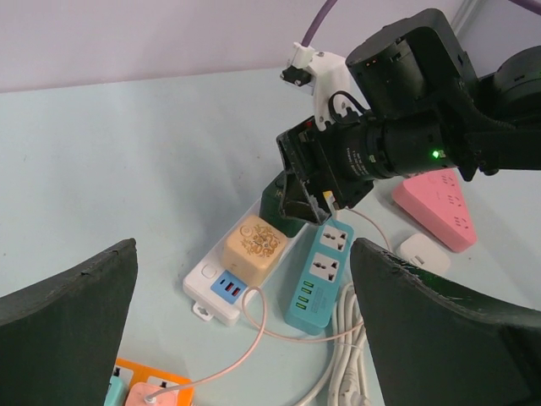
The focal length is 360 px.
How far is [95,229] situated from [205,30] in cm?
42.1

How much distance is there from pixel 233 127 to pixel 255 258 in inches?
12.62

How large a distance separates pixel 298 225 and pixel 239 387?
0.646 feet

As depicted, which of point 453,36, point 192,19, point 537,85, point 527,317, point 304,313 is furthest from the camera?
point 192,19

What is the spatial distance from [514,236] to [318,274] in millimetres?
362

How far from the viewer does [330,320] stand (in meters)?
0.460

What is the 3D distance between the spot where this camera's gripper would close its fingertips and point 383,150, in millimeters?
205

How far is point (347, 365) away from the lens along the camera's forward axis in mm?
412

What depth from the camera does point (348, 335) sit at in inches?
16.94

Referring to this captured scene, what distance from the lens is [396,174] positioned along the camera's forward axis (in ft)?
1.057

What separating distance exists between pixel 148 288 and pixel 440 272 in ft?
1.305

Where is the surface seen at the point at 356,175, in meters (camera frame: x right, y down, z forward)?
(0.079, -0.026, 0.343)

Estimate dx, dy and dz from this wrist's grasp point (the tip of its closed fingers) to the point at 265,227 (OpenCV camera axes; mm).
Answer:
(5, 9, 273)

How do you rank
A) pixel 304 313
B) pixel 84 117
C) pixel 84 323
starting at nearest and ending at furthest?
pixel 84 323 → pixel 304 313 → pixel 84 117

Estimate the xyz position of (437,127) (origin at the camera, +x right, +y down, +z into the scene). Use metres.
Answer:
(0.121, -0.055, 0.271)

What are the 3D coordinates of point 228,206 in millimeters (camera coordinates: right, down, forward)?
(-63, 6, 541)

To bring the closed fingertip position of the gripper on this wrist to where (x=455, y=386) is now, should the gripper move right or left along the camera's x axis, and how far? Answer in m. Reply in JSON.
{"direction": "right", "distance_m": 0.050}

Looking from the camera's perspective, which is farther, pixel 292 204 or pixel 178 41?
pixel 178 41

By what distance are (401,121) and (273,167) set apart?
0.330 meters

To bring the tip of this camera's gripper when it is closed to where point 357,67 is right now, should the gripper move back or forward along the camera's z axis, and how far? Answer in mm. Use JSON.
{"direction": "forward", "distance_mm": 117}

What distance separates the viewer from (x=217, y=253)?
0.458 m

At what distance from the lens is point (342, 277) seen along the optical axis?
1.639 ft

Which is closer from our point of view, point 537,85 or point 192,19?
point 537,85

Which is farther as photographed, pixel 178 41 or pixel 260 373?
pixel 178 41

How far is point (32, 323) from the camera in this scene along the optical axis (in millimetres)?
73

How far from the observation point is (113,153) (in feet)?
1.846

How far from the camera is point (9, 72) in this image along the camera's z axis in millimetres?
586
